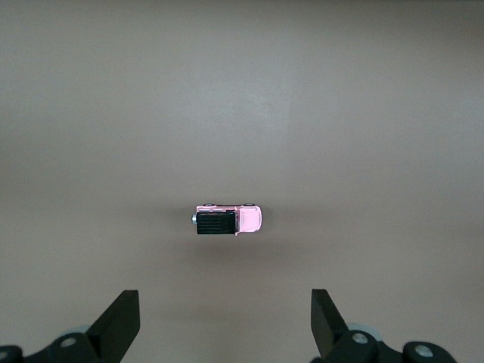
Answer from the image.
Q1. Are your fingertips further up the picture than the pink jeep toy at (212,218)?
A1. No.

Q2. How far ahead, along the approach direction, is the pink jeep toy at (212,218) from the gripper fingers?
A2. Approximately 37.2 cm.

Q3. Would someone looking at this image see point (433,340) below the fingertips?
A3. Yes.

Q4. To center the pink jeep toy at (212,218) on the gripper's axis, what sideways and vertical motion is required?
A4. 4.8 cm left; 3.3 cm down.

